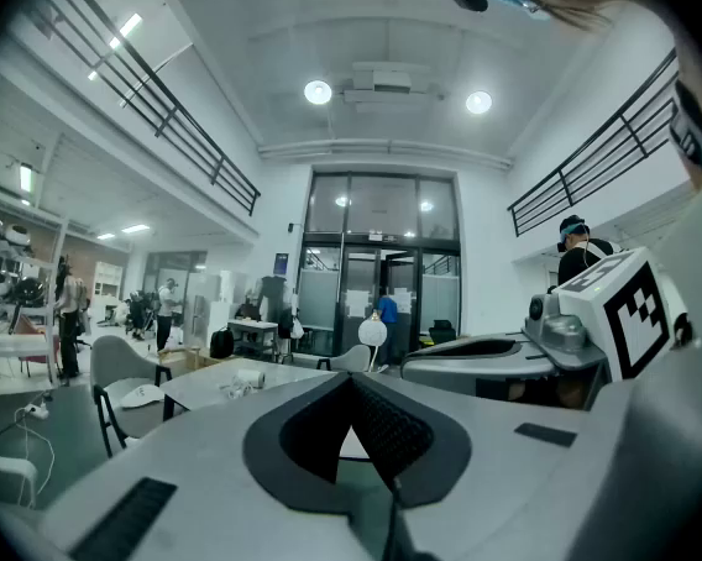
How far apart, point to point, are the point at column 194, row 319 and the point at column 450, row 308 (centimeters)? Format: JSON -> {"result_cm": 530.5}
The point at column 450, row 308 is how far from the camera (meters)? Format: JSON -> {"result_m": 3.612}
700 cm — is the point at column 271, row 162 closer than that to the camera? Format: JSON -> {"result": true}
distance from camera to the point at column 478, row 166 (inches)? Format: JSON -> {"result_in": 144.5}
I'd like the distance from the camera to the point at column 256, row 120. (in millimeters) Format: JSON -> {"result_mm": 3120}
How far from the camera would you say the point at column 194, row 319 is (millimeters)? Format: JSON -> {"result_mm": 3132}
